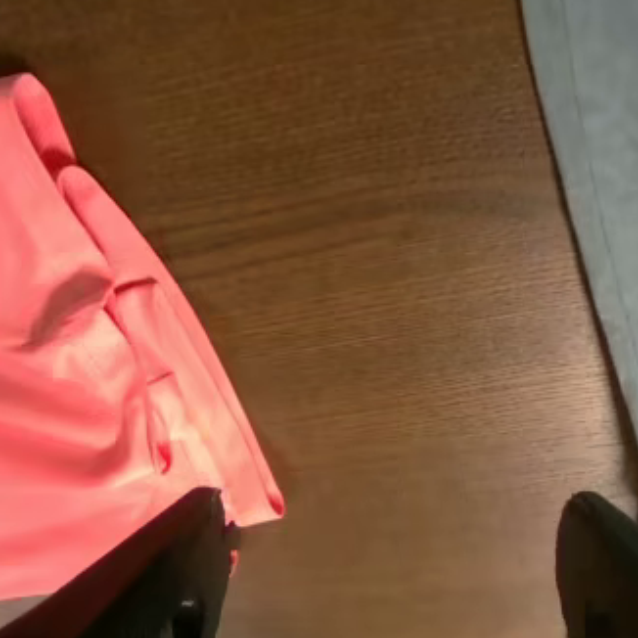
> How much does the wrist need to advance for the fingertips to be even with the pink cloth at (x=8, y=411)?
about 12.6 cm
> You're trying to reach the pink cloth. Move left or right?
left
